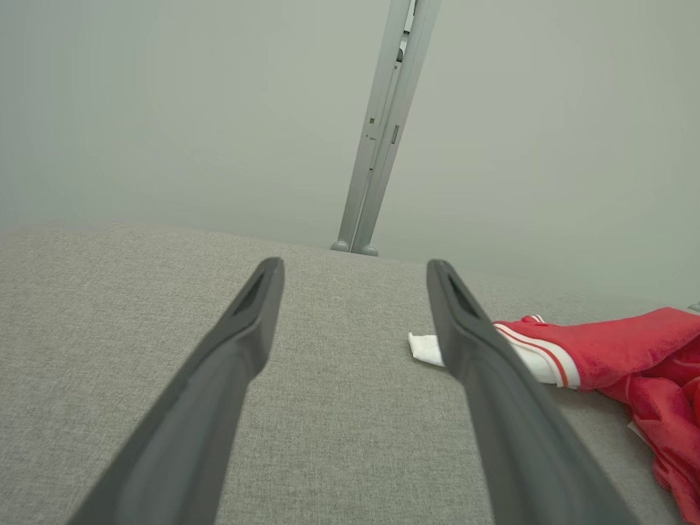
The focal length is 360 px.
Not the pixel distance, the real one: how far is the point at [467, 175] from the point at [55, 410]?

About 73.0cm.

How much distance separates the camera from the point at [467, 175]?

About 73.7cm.

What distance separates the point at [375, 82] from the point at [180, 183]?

About 42.2cm.

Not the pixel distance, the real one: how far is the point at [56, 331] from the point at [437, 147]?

About 66.0cm.

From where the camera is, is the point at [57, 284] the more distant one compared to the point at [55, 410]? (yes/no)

Yes.

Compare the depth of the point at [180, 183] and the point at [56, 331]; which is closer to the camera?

The point at [56, 331].

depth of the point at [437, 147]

About 70.4cm.

